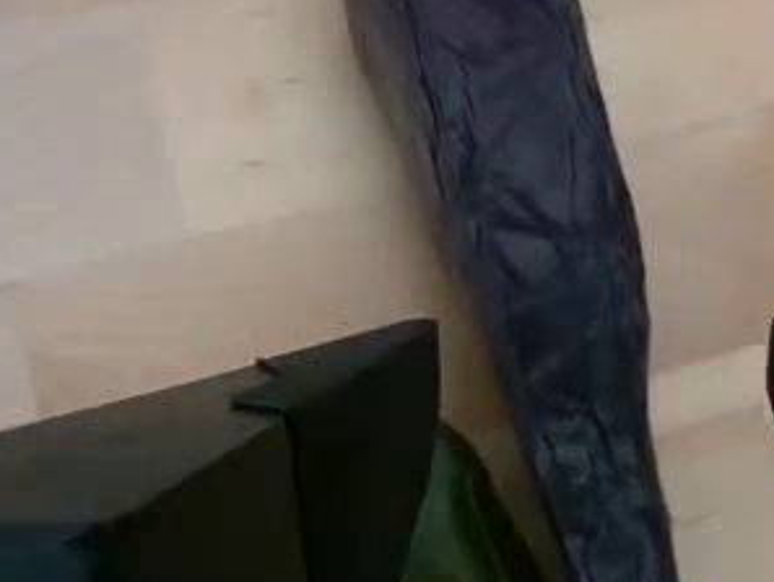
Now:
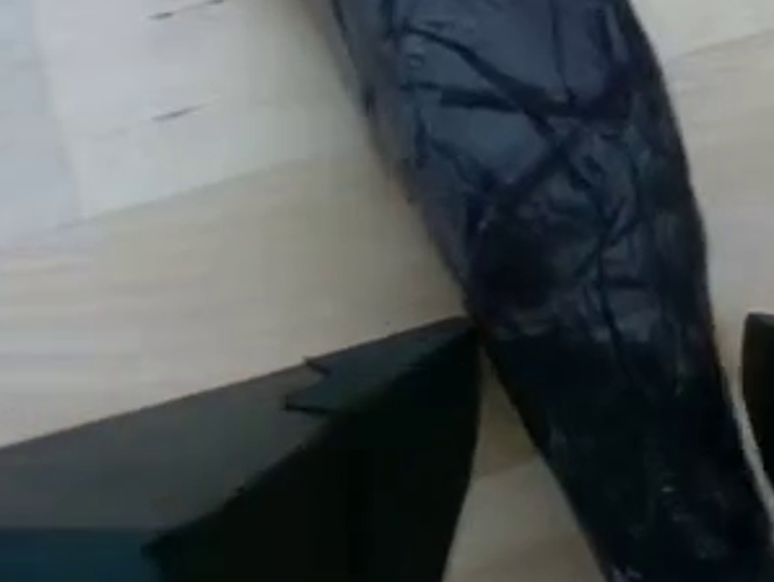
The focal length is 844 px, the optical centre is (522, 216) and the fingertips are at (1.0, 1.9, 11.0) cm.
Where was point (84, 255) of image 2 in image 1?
[188, 264]
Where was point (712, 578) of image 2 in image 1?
[630, 548]
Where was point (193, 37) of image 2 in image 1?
[272, 107]
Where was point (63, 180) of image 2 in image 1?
[173, 210]
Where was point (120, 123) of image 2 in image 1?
[218, 169]
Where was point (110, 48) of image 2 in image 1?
[209, 112]
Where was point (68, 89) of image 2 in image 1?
[179, 143]
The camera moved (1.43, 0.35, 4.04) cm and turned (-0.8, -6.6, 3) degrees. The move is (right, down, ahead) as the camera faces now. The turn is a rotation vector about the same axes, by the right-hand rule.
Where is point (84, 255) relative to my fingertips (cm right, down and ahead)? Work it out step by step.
In image 1: (188, 264)
Lens distortion: small
Without the rotation = (188, 264) rotated by (0.8, 6.6, -3) degrees = (299, 265)
Parallax in x = 299 - 84 = 215 px
Pixels from centre = 299 - 522 = -223 px
Depth = (focal length * move right - pixels from centre * move ahead) / parallax = (844 * 1.43 - (-223) * 4.04) / 215 = (1206.92 - (-900.92)) / 215 = 2107.84 / 215 = 9.8 cm
Right of the camera = (x - centre x) * depth / focal length = (84 - 522) * 9.8 / 844 = -5.1 cm
Down from the camera = (y - centre y) * depth / focal length = (255 - 216) * 9.8 / 844 = 0.5 cm
From the fingertips = (right, down, depth) - fingertips = (-5.1, 0.5, 9.8) - (1.0, 1.9, 11.0) = (-6.1, -1.4, -1.2) cm
Would closing now pinch that exact spot? no
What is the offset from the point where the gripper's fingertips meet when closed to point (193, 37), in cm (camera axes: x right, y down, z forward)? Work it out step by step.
In image 1: (272, 107)
Lens distortion: small
Without the rotation = (272, 107) rotated by (0.8, 6.6, -3) degrees = (369, 109)
Parallax in x = 369 - 193 = 176 px
Pixels from centre = 369 - 522 = -153 px
Depth = (focal length * move right - pixels from centre * move ahead) / parallax = (844 * 1.43 - (-153) * 4.04) / 176 = (1206.92 - (-618.12)) / 176 = 1825.04 / 176 = 10.4 cm
Right of the camera = (x - centre x) * depth / focal length = (193 - 522) * 10.4 / 844 = -4.1 cm
Down from the camera = (y - centre y) * depth / focal length = (37 - 216) * 10.4 / 844 = -2.2 cm
From the fingertips = (right, down, depth) - fingertips = (-4.1, -2.2, 10.4) - (1.0, 1.9, 11.0) = (-5.1, -4.1, -0.6) cm
Would closing now pinch that exact spot? no
